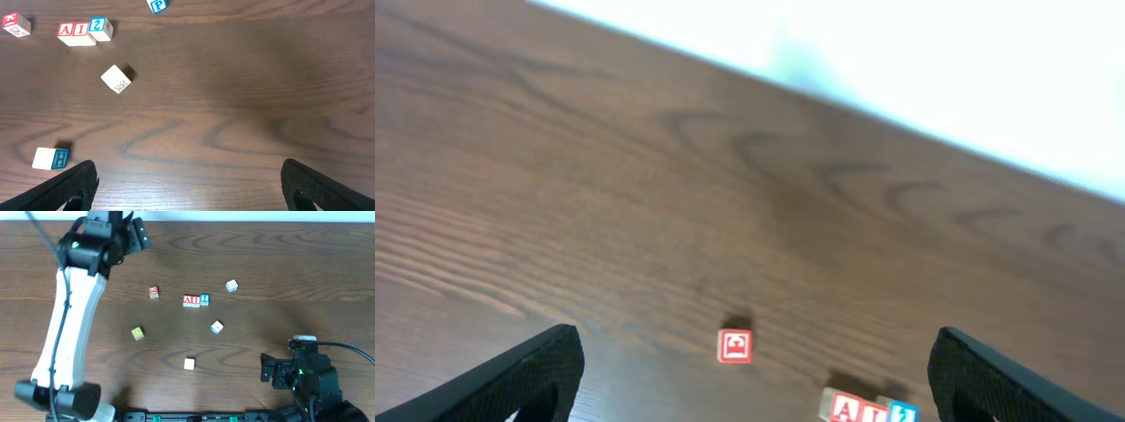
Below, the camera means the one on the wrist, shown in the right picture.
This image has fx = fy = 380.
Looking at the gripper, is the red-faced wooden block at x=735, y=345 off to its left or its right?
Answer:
Left, no doubt.
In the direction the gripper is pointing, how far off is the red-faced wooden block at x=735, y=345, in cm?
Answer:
About 21.1 centimetres.
